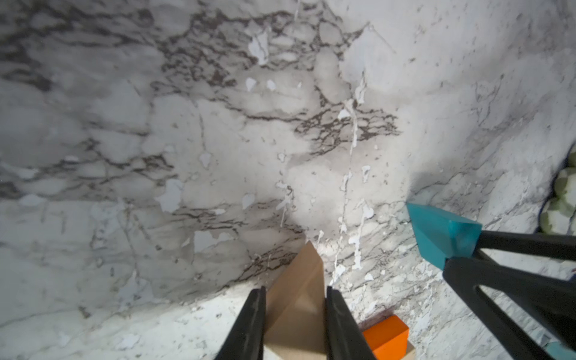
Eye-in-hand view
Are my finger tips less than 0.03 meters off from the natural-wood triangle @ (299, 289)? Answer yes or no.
yes
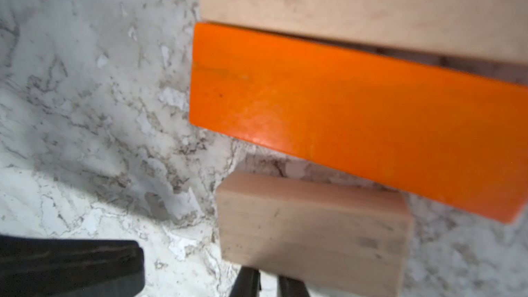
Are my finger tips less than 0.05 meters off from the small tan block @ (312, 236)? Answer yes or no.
yes
